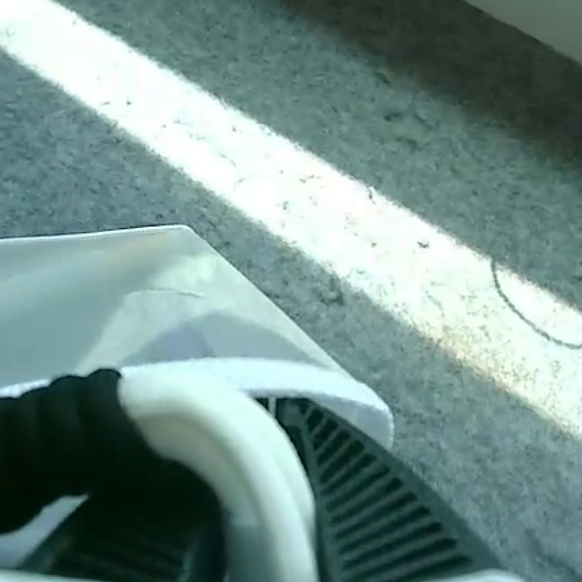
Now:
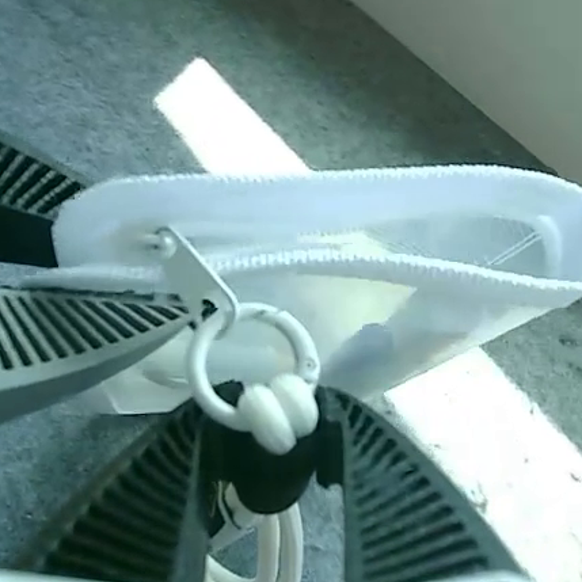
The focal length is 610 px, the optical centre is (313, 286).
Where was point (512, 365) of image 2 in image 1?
[342, 157]
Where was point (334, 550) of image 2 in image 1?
hidden
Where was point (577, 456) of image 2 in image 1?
[421, 224]
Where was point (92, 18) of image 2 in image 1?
out of view
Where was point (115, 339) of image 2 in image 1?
moved
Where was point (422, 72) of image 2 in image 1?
out of view
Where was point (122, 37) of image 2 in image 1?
out of view
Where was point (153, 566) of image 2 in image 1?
on the gripper
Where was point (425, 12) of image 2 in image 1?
out of view
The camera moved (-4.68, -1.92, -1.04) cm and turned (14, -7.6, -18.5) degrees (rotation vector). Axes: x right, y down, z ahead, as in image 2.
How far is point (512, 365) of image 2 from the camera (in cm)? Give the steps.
Same point in image 1: (342, 157)
Lens distortion: small
Without the rotation = (342, 157) rotated by (-14, 7.6, 18.5) degrees = (438, 334)
Disparity in x = 438 - 512 = -74 px
Pixels from centre = 438 - 313 = 125 px
Depth = (focal length * move right - pixels from centre * move ahead) / disparity = (610 * (-4.68) - 125 * (-1.04)) / (-74) = (-2854.8 - (-130)) / (-74) = -2724.8 / (-74) = 36.8 cm
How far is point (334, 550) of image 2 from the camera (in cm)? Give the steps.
Same point in image 1: hidden, so can't triangulate
Estimated depth ~ 28.2 cm
